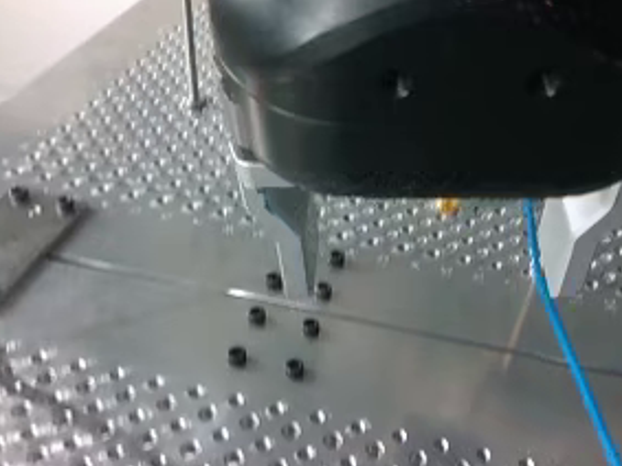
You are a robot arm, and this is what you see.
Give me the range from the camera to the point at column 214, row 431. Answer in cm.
31.3 centimetres
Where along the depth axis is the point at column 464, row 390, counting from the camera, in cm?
33.5 centimetres
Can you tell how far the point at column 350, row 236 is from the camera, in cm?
43.1 centimetres
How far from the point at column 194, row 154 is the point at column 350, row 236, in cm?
14.1 centimetres
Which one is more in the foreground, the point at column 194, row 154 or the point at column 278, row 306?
the point at column 278, row 306
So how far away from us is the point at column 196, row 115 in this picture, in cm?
54.1 centimetres
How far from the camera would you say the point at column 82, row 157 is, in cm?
48.7 centimetres
